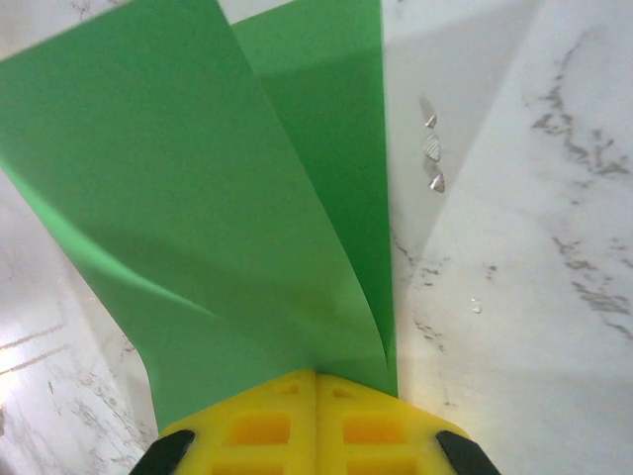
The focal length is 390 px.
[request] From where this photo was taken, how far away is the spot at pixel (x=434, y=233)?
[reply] Depth: 6.7 centimetres.
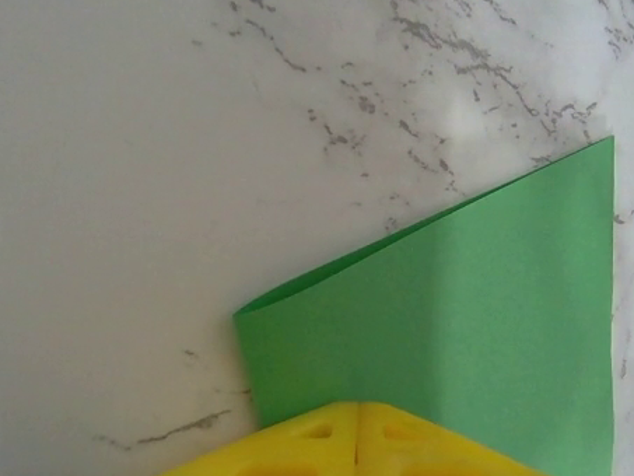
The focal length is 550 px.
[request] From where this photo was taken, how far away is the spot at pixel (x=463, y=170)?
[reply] Depth: 9.6 centimetres.
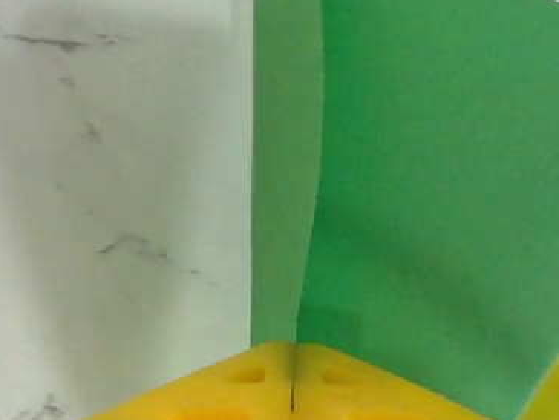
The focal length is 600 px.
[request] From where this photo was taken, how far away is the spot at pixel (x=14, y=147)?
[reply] Depth: 10.3 centimetres.
